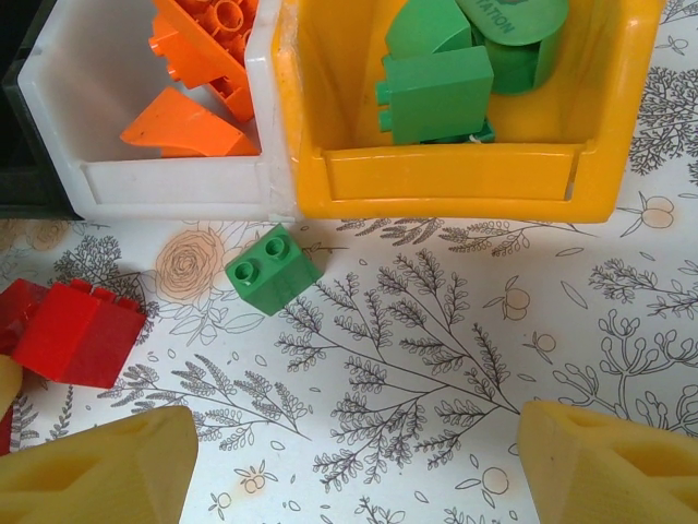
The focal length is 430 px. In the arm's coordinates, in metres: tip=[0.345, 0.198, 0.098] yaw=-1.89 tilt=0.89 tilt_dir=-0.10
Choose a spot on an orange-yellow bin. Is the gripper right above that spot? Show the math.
Orange-yellow bin: pixel (448, 180)
Where the gripper would land: (410, 436)
Error right in the picture: about 0.026 m
Error up in the picture: about 0.087 m
Picture right, in the arm's axes = (cos(yaw), sin(yaw)) = (cos(-1.89), sin(-1.89)) = (-0.314, -0.949)
Picture up, in the arm's axes = (-sin(yaw), cos(yaw)) = (0.949, -0.314)
Move = error right * picture right + error up * picture up = 0.026 * (-0.314, -0.949) + 0.087 * (0.949, -0.314) = (0.074, -0.052) m
New position = tip + move = (0.345, 0.198) + (0.074, -0.052) = (0.419, 0.146) m
Length of the move = sqrt(0.074^2 + (-0.052)^2) = 0.090 m
Lined up (within 0.02 m)? 0.090 >= 0.02, so no
